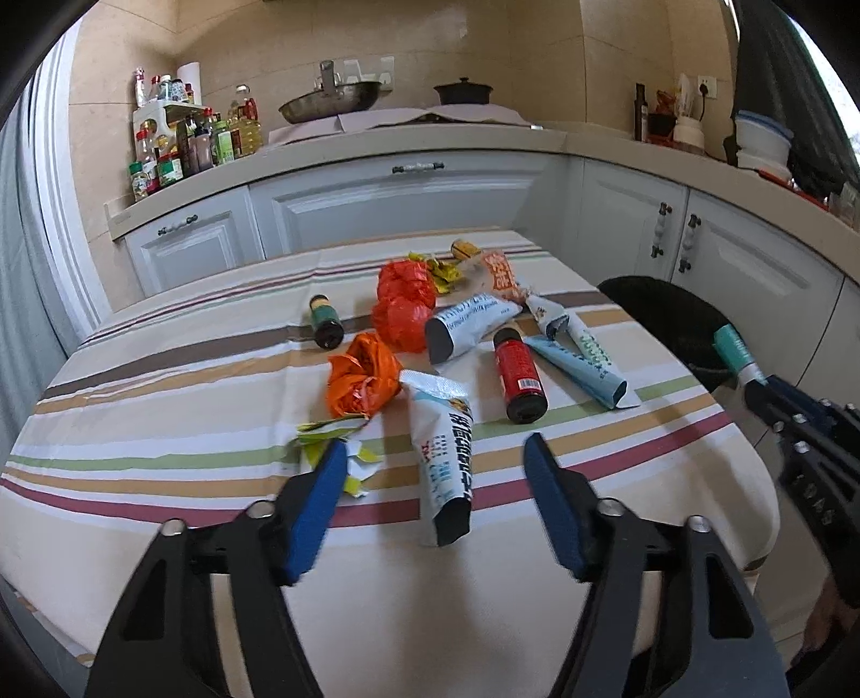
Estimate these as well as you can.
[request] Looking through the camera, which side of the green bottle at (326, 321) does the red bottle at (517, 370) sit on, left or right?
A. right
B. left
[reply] A. right
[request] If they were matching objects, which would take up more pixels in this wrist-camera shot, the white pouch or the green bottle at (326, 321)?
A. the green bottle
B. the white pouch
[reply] B. the white pouch
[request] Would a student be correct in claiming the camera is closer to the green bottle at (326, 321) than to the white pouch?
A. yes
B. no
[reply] B. no
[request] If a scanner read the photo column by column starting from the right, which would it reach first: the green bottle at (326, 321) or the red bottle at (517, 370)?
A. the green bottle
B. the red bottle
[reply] B. the red bottle
